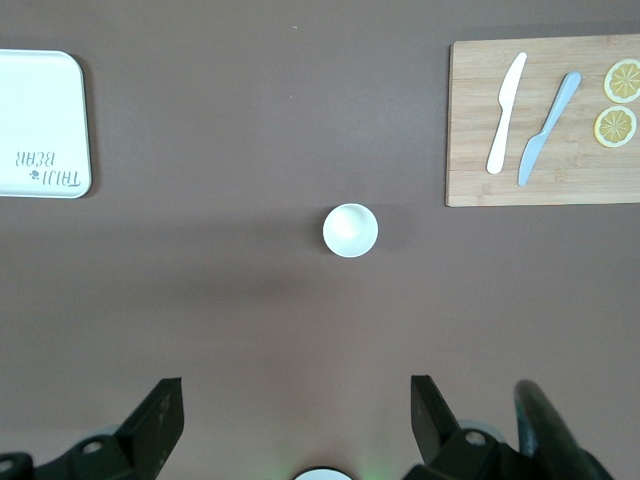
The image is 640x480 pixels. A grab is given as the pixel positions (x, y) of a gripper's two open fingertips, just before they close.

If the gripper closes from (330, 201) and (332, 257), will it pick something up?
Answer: Yes

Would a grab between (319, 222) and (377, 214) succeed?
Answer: Yes

